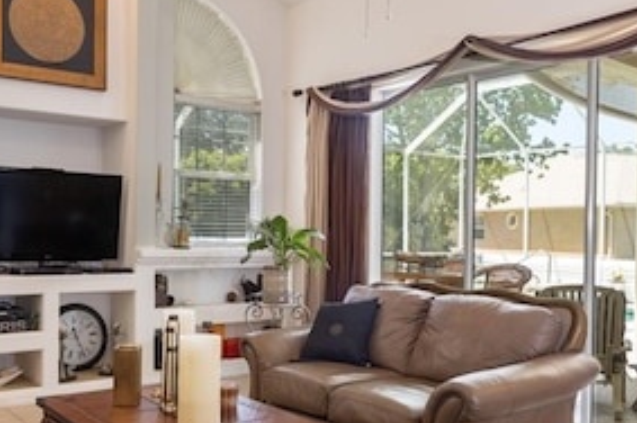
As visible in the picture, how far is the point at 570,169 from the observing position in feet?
15.2

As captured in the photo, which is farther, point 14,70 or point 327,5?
point 327,5

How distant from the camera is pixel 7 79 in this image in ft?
16.2

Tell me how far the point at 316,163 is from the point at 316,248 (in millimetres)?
712

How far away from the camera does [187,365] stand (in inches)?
90.8

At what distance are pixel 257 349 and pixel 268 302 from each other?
70.6 inches

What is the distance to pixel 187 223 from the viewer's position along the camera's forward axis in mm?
5891

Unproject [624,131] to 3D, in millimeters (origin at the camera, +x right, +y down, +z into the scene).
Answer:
(1809, -471, 4420)

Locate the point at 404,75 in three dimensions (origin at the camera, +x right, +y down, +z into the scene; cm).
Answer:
(61, -98, 528)

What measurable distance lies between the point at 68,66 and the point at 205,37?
1246 millimetres

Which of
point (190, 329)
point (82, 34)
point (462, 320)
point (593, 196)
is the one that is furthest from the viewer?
point (82, 34)

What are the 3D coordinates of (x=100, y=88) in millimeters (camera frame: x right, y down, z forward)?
(-1677, -934, 5349)

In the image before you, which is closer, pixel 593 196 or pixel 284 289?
pixel 593 196

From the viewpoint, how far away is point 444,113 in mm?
5477

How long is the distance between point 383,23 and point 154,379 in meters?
3.21

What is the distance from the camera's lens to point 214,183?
19.8 ft

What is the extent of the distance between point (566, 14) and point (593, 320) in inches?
72.5

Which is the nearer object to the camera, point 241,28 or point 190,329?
point 190,329

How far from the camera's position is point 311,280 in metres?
6.04

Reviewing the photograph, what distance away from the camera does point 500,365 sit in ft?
11.4

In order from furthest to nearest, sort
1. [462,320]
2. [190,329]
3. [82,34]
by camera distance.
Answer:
[82,34]
[462,320]
[190,329]

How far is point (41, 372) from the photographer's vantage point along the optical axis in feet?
16.0

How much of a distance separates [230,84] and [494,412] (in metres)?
4.02
